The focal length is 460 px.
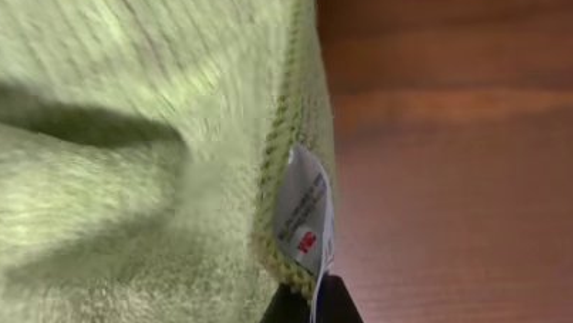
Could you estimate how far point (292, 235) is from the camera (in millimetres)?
95

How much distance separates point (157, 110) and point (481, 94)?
0.505 ft

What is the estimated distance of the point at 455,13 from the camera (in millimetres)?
201

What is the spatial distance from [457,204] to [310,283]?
5.87 inches

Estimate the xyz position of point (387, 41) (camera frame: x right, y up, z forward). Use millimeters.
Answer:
(46, 54, 205)

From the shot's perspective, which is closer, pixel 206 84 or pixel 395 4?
pixel 395 4

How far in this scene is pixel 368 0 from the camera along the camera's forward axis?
0.20 metres

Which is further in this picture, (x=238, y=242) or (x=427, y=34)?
(x=238, y=242)

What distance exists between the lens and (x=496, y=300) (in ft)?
0.73

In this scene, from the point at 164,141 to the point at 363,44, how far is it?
0.11 m

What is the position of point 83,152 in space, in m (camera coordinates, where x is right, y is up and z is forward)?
(-0.099, 0.004, 0.229)

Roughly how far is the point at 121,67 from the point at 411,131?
141 millimetres

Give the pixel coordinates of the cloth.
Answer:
(70,104)

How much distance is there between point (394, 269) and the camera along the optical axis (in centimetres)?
22.4

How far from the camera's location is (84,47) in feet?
0.72

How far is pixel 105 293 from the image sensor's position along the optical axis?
0.24 metres

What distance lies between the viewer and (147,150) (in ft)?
0.75
